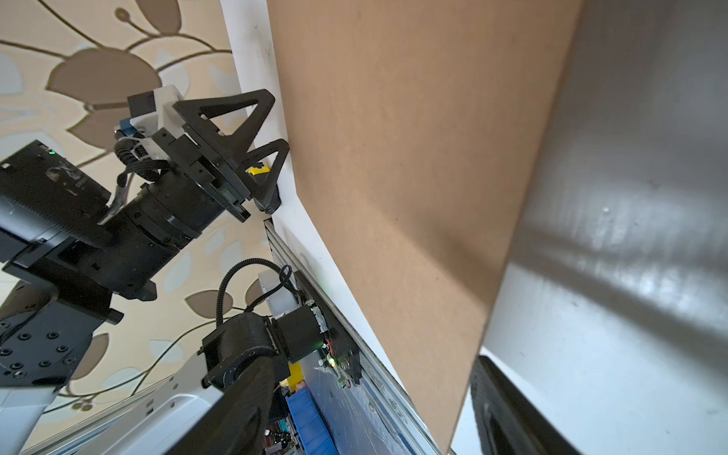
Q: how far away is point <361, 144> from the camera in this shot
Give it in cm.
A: Estimated at 16.2 cm.
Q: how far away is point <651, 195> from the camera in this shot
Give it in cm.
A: Estimated at 7.4 cm.
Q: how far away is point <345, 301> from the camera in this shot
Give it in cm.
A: Estimated at 33.2 cm.
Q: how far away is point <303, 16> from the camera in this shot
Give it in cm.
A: Estimated at 18.7 cm.
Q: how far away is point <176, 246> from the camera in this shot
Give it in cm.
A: Estimated at 25.2 cm.
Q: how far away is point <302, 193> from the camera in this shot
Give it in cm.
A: Estimated at 33.4 cm.
